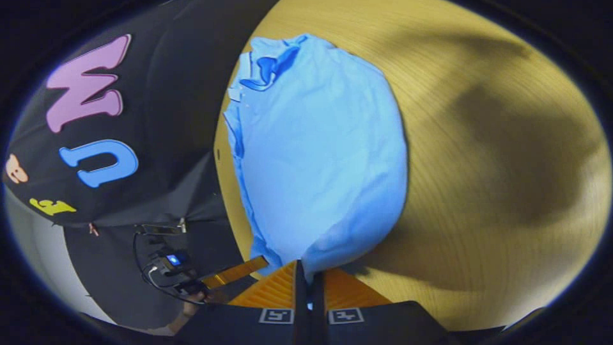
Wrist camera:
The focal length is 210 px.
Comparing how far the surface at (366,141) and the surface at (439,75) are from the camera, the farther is the surface at (366,141).
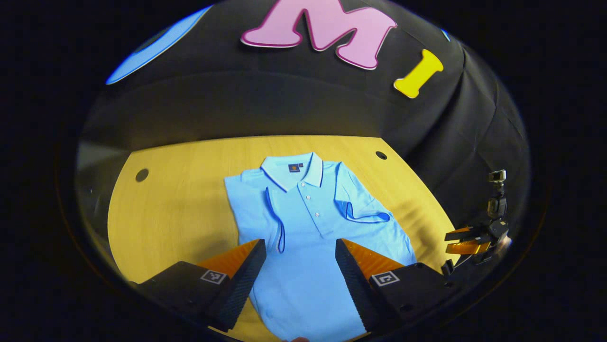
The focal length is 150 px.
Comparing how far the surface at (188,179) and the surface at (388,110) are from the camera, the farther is the surface at (388,110).
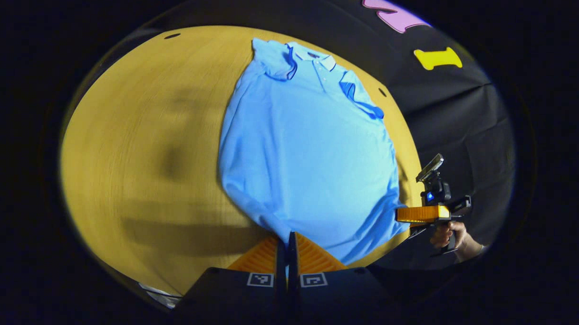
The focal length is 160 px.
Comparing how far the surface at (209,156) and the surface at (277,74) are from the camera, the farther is the surface at (277,74).
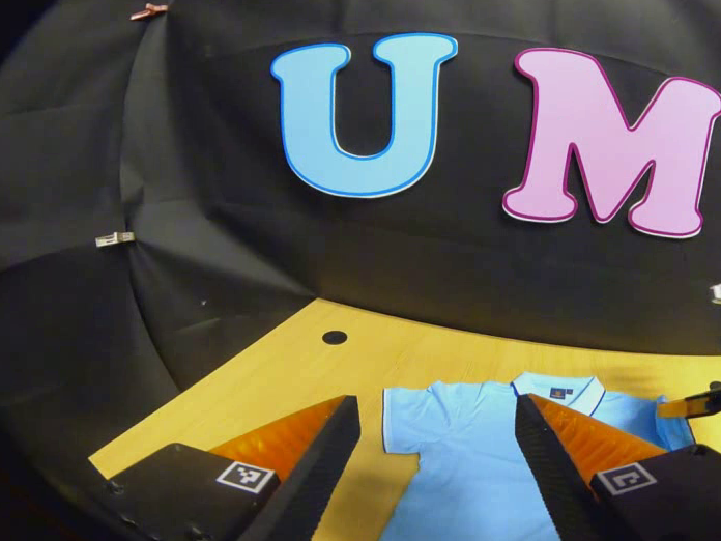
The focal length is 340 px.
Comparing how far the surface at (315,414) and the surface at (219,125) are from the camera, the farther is the surface at (219,125).
